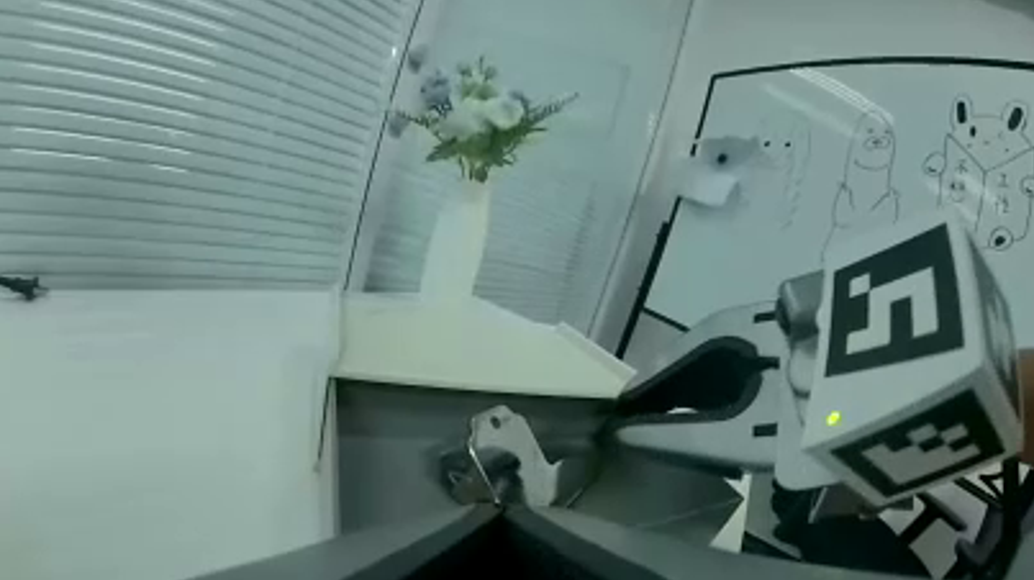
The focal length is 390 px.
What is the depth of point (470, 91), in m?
0.44
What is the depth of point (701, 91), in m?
1.23
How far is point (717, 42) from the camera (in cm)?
131.8
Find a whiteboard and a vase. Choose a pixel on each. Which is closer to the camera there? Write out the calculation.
Whiteboard: pixel (824, 152), depth ≈ 80.2 cm
Vase: pixel (455, 257), depth ≈ 49.7 cm
Depths: 49.7 < 80.2
Closer: vase
